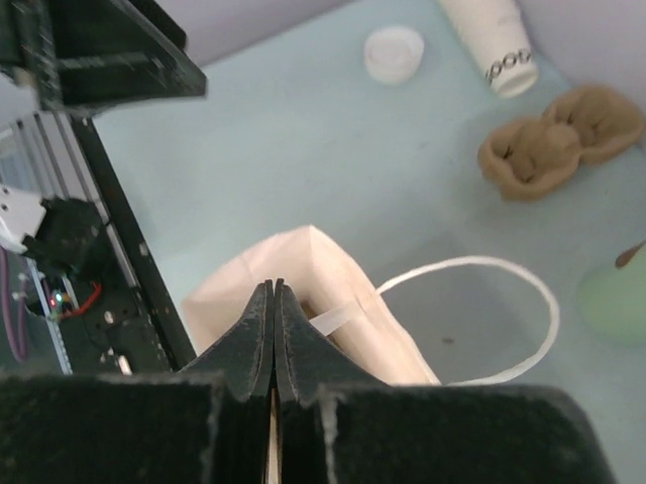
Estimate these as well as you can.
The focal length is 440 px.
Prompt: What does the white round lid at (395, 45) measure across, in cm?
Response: Around 8.9 cm across.

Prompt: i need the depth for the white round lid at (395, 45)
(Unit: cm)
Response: Its depth is about 69.5 cm.

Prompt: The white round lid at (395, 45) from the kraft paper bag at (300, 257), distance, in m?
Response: Just about 0.504 m.

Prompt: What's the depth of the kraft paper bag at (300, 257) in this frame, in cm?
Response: 35.3 cm, roughly.

